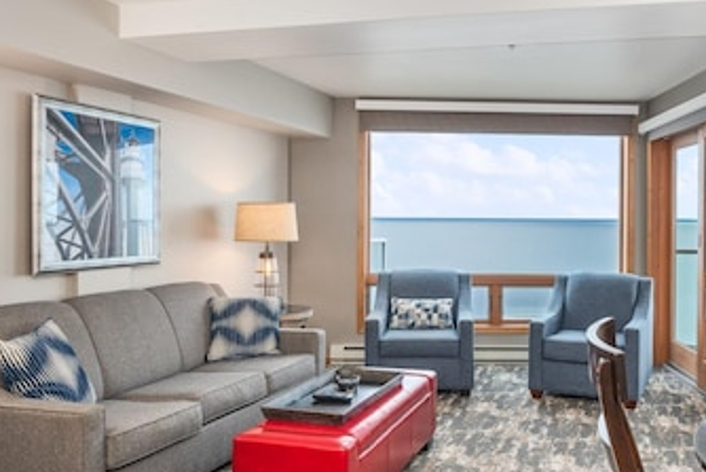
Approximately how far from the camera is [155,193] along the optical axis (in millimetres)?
4593

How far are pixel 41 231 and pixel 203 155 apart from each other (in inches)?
64.0

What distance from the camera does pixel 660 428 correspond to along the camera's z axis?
3.95 m

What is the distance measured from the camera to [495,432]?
4.07 m

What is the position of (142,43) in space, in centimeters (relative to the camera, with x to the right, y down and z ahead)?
(-109, -103, 392)

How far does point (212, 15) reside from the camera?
3.64 metres

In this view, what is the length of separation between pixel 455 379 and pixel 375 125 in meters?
2.52

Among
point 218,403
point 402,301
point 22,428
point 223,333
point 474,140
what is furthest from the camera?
point 474,140

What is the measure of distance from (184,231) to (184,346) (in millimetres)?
998

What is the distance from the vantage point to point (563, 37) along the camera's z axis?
335cm

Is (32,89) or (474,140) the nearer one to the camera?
(32,89)

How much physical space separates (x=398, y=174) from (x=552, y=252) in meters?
1.72

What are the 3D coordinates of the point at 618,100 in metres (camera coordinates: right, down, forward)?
(2.42, -1.24, 5.85)

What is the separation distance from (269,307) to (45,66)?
1.85 m

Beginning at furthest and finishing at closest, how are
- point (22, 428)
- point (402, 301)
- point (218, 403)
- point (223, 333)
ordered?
point (402, 301), point (223, 333), point (218, 403), point (22, 428)

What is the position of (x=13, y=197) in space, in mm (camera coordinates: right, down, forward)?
(-1643, -181, 3732)

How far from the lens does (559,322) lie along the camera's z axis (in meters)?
5.16

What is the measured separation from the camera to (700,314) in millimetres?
4896

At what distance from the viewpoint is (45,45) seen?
3.40 m

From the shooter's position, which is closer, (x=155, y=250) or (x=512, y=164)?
(x=155, y=250)

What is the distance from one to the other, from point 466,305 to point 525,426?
1387mm

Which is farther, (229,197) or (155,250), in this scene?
(229,197)

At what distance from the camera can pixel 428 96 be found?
20.2 ft
